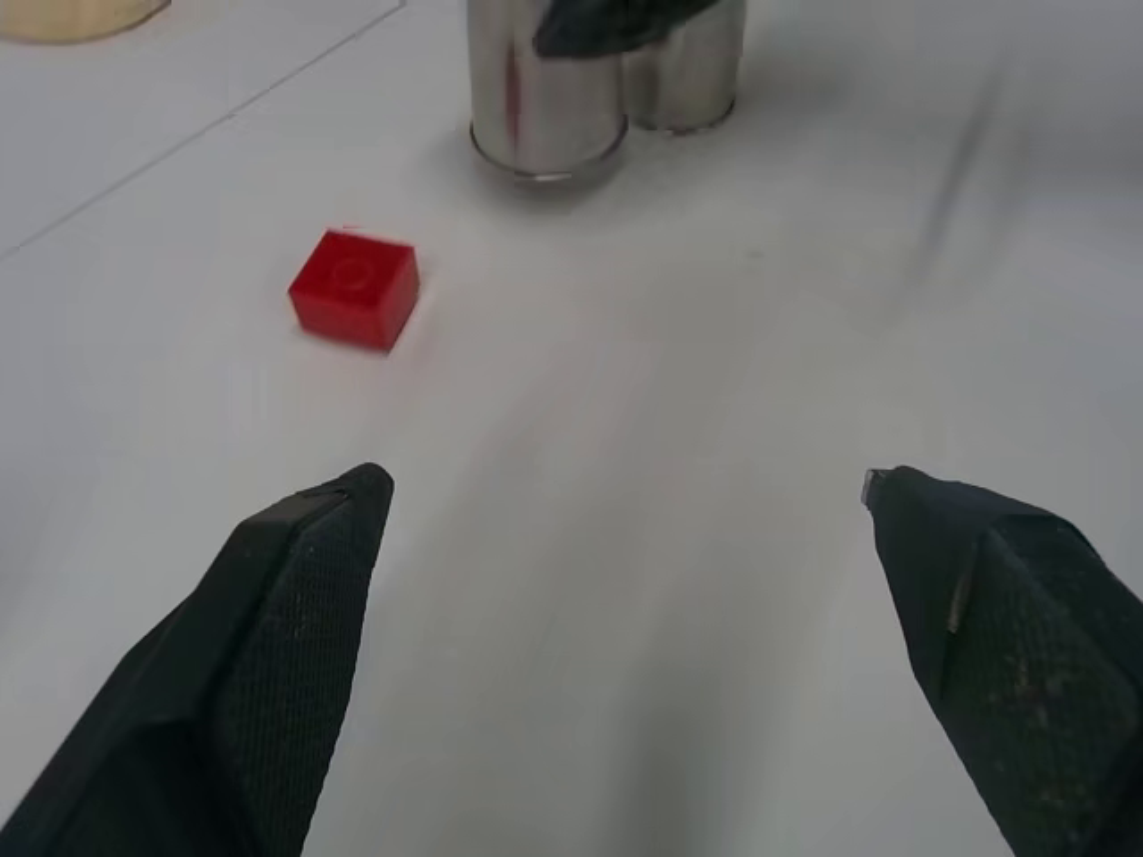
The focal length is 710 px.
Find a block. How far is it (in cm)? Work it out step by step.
Pixel: (352, 284)
Opposite edges: (297, 275), (415, 304)
Span in pixels = sqrt((415 - 297)^2 + (304 - 275)^2) = 122 px
Physical span ≈ 3.9 cm
Depth = focal length * physical span / span in pixels = 710 * 3.9 / 122 = 22.7 cm
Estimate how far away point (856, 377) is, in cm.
23.6
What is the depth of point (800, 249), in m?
0.268
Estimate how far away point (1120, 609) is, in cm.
6.2
